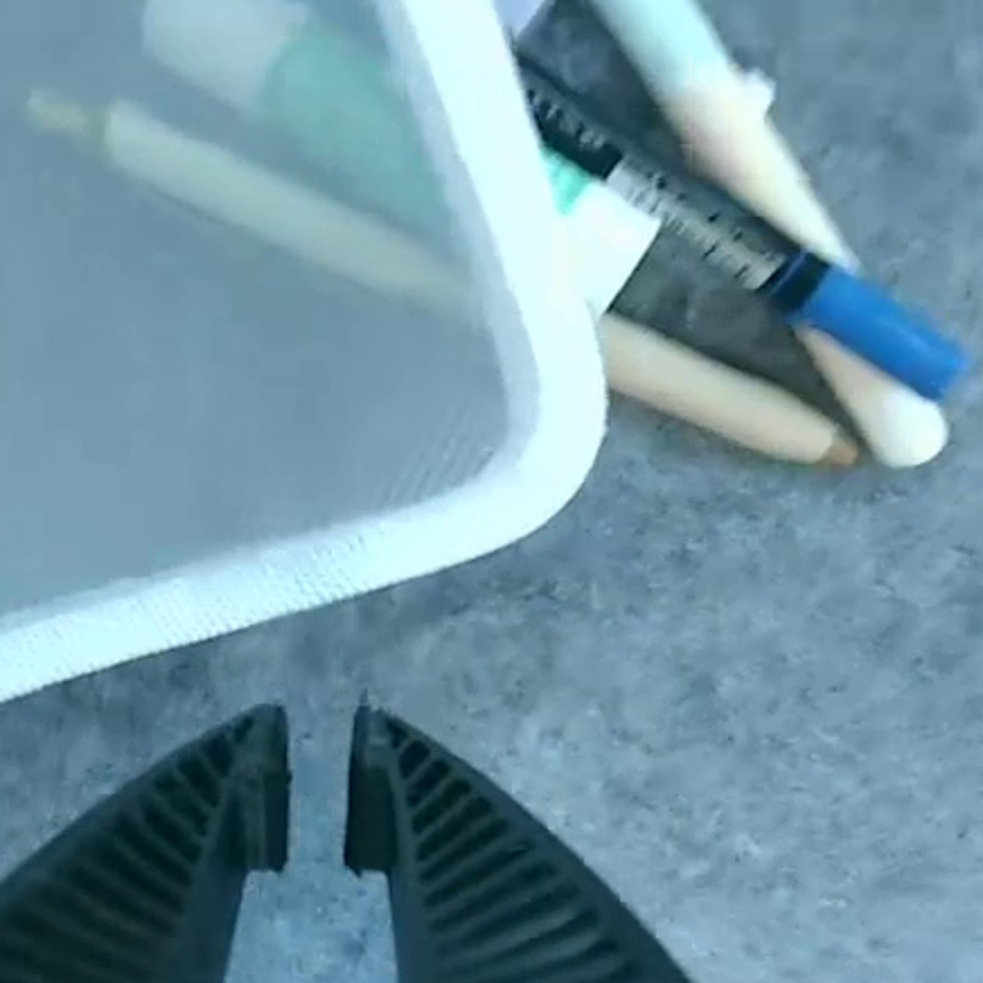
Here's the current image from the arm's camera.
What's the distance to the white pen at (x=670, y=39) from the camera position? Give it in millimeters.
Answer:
159 mm
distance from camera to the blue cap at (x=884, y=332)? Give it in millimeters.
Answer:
150 mm
